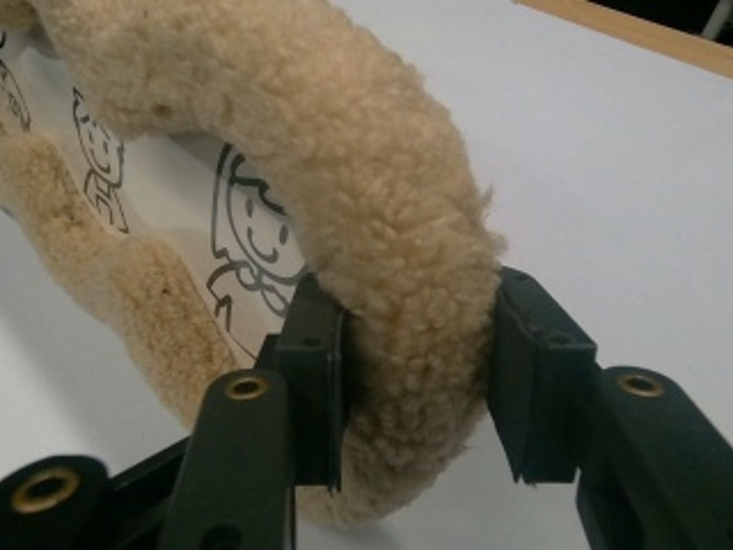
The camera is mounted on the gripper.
Of point [10, 166] and point [356, 395], the more distant from the viewpoint is point [10, 166].
The depth of point [145, 294] is 0.148 m.
From where the picture was taken, point [30, 404] is about 0.167 m away.
The depth gap between point [683, 427] and the farther point [463, 406] is 0.028 m.
The vector from point [521, 67] to point [10, 166] has a length of 0.290 m.
Relative to the camera, point [521, 67] sits at a depth of 0.326 m.
